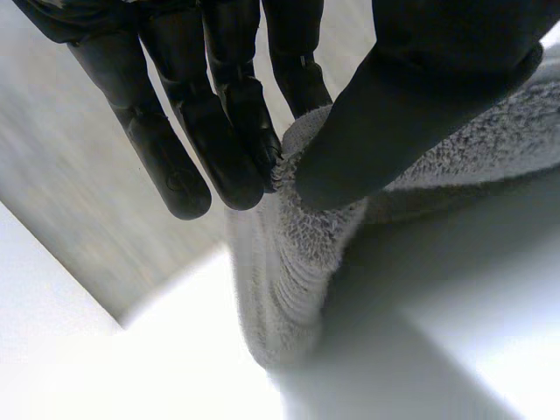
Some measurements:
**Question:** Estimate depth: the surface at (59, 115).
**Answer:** 54.9cm

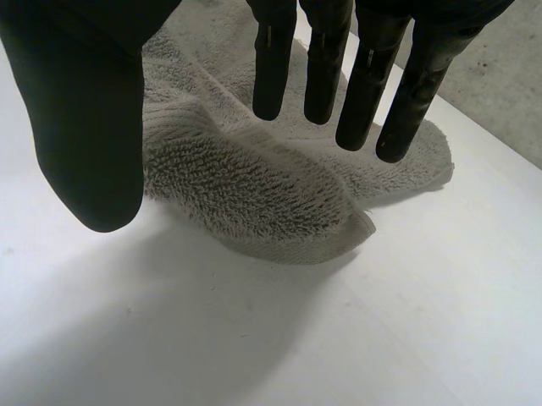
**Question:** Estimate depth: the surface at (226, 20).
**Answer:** 33.4cm

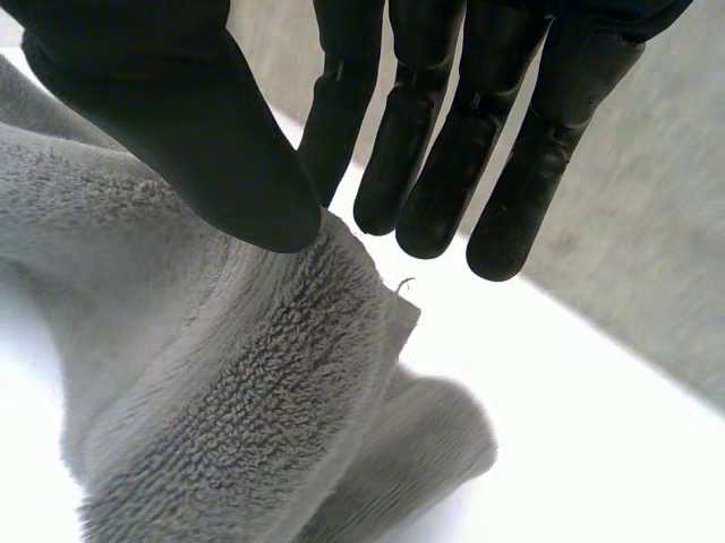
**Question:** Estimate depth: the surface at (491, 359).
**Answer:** 43.1cm

